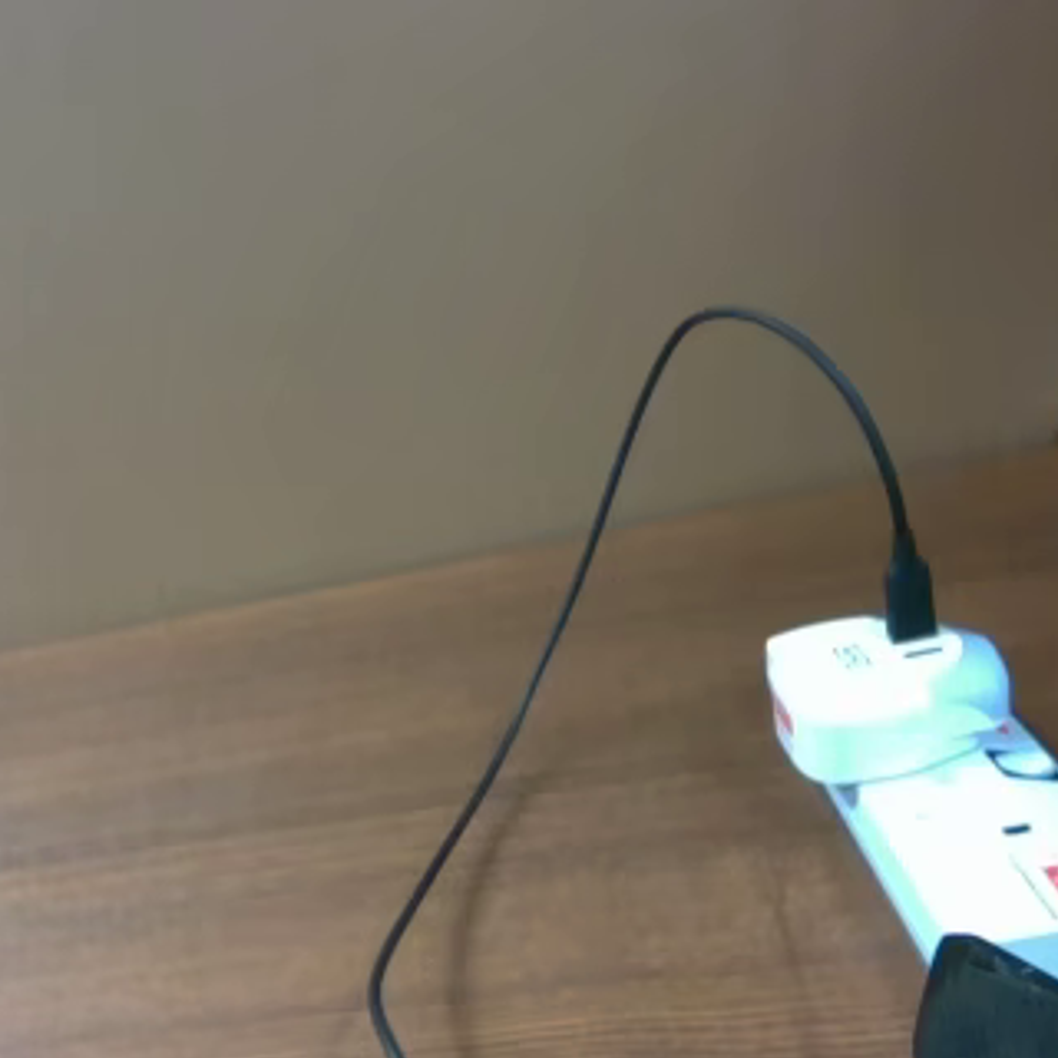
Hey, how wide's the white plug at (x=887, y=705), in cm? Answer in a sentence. For the white plug at (x=887, y=705), the width is 7.1 centimetres.
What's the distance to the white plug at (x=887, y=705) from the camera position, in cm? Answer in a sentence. The distance between the lens and the white plug at (x=887, y=705) is 33.1 centimetres.
